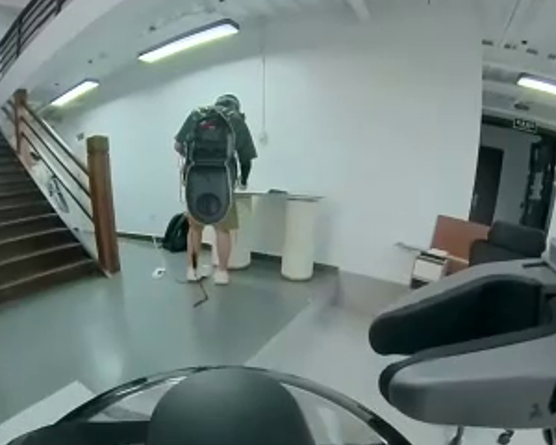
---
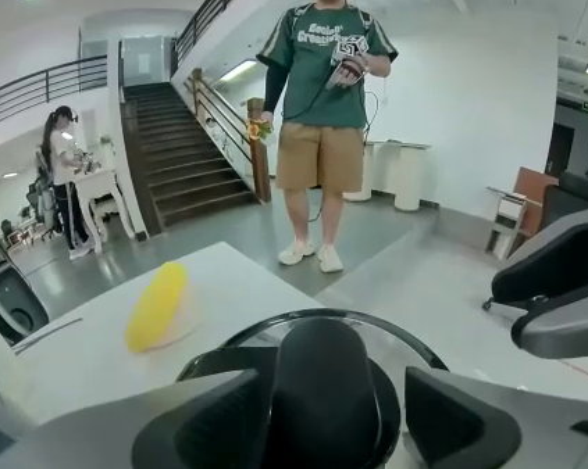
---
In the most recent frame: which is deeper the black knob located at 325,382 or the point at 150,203 the point at 150,203
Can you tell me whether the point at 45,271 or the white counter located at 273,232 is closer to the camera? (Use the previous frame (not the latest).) the point at 45,271
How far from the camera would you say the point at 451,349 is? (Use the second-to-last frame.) 0.3 feet
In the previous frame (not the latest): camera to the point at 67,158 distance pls 8.7 feet
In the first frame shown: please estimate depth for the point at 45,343 3.8 feet
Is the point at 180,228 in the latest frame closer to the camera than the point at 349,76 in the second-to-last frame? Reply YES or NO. YES
